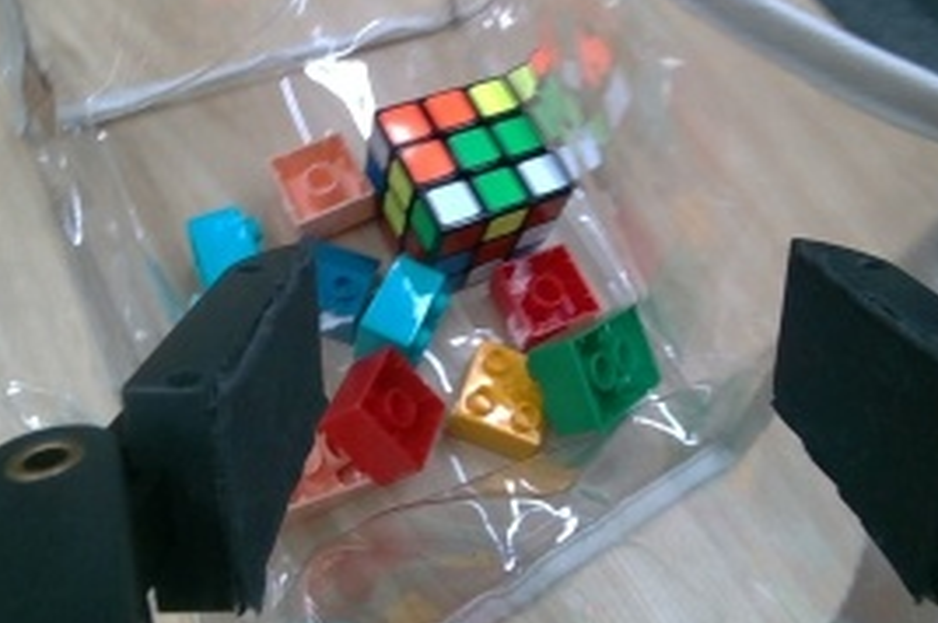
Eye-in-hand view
In the picture, would the green brick near (596,372) be moved right or left to get to the blue brick near (404,302)? left
To reach the red brick near (383,411), which way would the green brick near (596,372) need to slide across the image, right or left? left
To reach the red brick near (383,411) in this image, which way should the blue brick near (404,302) go vertically? down
Is the width of the red brick near (383,411) larger than 0.023 meters? Return a boolean. true
Direction in the image for moving the blue brick near (404,302) to the yellow brick near (498,400)? Answer up or down. down
Is the green brick near (596,372) slimmer than 0.025 meters? Return a boolean. false
